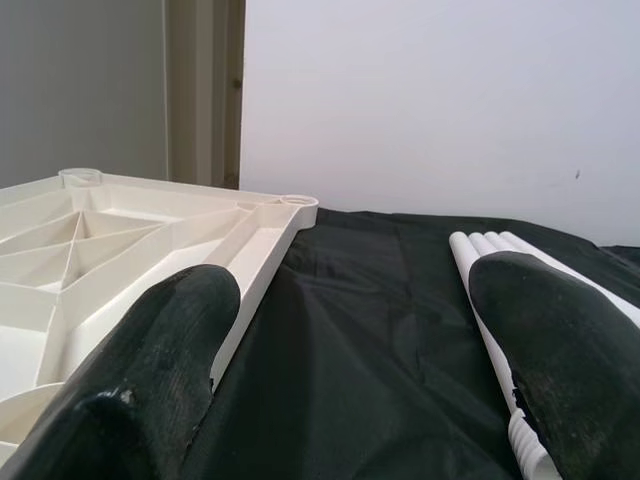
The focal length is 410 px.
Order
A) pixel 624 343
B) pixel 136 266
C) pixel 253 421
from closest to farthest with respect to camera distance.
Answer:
pixel 624 343 → pixel 253 421 → pixel 136 266

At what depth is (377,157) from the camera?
60.0cm

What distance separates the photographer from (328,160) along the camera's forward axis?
1.999 ft

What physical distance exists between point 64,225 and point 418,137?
1.518 ft

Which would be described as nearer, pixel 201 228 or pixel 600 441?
pixel 600 441

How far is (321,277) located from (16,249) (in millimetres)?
277

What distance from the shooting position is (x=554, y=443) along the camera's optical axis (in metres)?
0.072

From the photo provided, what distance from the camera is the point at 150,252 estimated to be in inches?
14.25

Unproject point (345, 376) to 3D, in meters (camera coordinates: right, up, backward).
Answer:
(0.017, -0.098, -0.279)

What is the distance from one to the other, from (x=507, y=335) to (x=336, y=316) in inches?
10.51

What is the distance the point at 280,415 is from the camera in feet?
0.787

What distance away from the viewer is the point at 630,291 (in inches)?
18.21

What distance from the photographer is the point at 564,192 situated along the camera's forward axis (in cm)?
58.8

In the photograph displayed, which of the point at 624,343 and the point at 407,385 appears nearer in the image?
the point at 624,343

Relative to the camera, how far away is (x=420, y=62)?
0.561 meters

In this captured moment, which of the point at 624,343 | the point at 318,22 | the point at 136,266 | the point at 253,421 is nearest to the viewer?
the point at 624,343

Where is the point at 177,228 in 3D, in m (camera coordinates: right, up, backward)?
(-0.146, 0.007, -0.410)

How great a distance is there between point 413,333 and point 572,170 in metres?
0.419

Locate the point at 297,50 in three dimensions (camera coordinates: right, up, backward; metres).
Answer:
(-0.034, 0.262, -0.571)

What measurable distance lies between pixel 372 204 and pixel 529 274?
53.8cm

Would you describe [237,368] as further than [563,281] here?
Yes

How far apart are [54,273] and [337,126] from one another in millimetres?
408

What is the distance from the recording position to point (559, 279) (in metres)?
0.074
